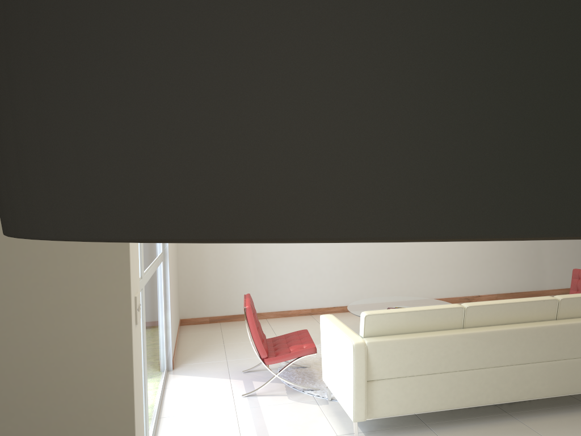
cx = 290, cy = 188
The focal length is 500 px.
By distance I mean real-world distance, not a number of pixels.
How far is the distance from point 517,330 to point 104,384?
307 centimetres

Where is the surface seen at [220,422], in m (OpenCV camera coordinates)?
(-0.56, 1.87, 4.03)

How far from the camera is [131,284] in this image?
5.94 ft

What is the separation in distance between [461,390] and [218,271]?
4534 millimetres

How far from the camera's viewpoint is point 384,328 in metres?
3.62

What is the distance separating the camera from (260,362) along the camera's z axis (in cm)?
553

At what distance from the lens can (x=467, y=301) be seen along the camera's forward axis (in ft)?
27.1

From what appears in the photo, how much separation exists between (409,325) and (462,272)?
505cm

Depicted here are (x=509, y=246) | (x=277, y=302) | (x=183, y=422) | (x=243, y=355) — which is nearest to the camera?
(x=183, y=422)

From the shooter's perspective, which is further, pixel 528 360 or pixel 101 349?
pixel 528 360

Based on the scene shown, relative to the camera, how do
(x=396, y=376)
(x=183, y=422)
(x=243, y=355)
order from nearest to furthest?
(x=396, y=376) < (x=183, y=422) < (x=243, y=355)

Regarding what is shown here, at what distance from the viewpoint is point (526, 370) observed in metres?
3.79

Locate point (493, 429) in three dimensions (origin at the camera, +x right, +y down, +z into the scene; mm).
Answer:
(1500, 1778, 3705)

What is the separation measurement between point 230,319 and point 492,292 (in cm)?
435

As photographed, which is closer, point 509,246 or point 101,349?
point 101,349

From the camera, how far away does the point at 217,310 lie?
755cm

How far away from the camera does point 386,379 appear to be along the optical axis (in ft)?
11.8

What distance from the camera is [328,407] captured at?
4224 mm

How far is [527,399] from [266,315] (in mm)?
4412

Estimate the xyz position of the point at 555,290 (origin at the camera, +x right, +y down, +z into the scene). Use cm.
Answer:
(452, 175, 857)

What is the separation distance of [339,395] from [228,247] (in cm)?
403

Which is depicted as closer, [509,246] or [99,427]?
[99,427]

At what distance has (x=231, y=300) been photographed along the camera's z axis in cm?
760
